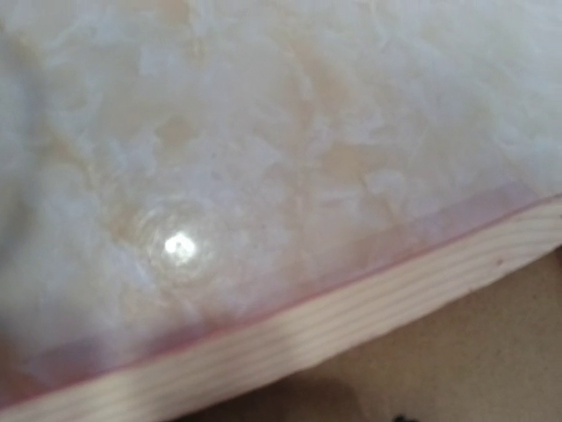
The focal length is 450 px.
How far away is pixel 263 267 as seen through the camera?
0.397ft

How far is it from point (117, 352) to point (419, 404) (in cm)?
8.1

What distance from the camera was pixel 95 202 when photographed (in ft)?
0.384

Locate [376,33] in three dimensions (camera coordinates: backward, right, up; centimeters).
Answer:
(-14.6, 3.4, 6.1)

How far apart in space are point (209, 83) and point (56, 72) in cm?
4.7

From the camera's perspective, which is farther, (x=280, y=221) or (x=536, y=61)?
(x=536, y=61)

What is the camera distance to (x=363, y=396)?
0.355 feet

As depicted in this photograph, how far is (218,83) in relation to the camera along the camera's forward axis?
0.131m

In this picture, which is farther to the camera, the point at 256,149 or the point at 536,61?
the point at 536,61

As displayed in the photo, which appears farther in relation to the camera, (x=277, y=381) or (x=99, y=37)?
(x=99, y=37)

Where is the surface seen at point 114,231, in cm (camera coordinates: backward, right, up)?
(-11.6, -4.3, -0.5)

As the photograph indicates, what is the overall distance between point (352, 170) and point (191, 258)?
5.3 cm

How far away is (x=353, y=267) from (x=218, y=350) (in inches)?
1.83

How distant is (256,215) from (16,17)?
101mm

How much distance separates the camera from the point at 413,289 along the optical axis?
10.7 centimetres

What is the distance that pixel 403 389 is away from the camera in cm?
11.0

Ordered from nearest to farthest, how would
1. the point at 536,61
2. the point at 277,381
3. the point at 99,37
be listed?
the point at 277,381, the point at 99,37, the point at 536,61

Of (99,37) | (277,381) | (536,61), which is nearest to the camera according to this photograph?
(277,381)

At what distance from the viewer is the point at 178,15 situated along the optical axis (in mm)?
134

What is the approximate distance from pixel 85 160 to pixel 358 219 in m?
0.080

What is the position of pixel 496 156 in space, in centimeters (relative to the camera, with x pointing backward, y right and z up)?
(-14.3, 7.5, 1.9)

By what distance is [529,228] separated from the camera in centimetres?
11.2

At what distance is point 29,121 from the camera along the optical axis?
4.67 inches
